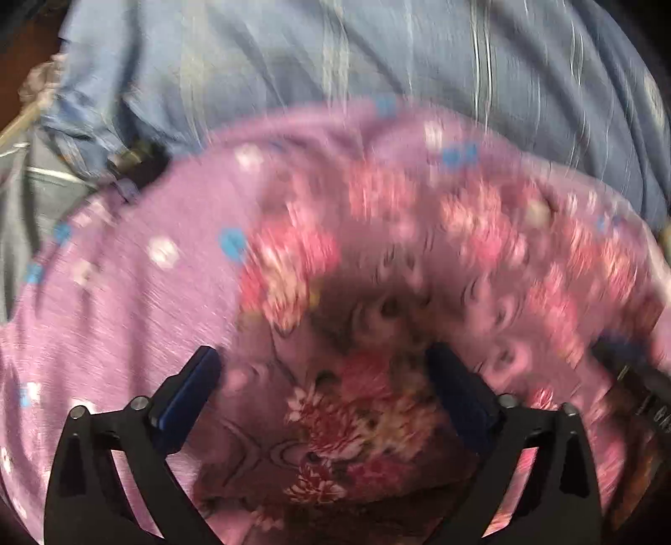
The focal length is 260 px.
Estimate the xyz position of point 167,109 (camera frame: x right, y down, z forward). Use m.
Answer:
(-0.162, -0.172, 0.194)

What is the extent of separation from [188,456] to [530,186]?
0.30 meters

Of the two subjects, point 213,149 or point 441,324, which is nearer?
point 441,324

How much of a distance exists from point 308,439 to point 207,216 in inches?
5.91

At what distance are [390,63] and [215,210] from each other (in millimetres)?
194

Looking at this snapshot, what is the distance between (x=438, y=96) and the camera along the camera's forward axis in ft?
0.58

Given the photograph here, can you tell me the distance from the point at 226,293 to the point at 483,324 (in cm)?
12.9

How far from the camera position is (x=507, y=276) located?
119 millimetres

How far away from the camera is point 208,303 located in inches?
4.98

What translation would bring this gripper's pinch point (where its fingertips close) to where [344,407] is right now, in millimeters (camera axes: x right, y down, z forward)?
(9, 18, -39)

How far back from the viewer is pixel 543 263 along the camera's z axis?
0.13m

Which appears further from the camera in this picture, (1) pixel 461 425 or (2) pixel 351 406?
(2) pixel 351 406

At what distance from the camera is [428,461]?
0.08 meters

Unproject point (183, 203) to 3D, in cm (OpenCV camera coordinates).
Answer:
(-10.8, -5.5, 17.6)

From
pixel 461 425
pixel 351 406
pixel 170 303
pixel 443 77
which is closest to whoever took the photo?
pixel 461 425

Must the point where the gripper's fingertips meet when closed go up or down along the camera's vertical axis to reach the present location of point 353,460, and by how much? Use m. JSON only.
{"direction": "down", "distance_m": 0.036}

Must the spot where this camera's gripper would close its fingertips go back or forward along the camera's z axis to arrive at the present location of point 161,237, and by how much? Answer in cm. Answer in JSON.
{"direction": "forward", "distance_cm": 2.6}

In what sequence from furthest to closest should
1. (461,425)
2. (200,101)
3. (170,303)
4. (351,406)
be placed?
(200,101), (170,303), (351,406), (461,425)

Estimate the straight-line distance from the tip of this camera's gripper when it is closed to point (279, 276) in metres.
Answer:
0.04

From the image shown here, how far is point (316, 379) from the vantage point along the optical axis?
3.92 inches

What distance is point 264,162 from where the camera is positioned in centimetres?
19.4

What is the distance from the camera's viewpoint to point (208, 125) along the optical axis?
0.696ft

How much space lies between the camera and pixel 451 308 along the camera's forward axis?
107 millimetres

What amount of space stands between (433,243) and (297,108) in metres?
0.17

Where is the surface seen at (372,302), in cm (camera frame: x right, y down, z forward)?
(2.2, 1.3, 11.5)

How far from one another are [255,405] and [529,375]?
12.6 cm

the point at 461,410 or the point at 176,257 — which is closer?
the point at 461,410
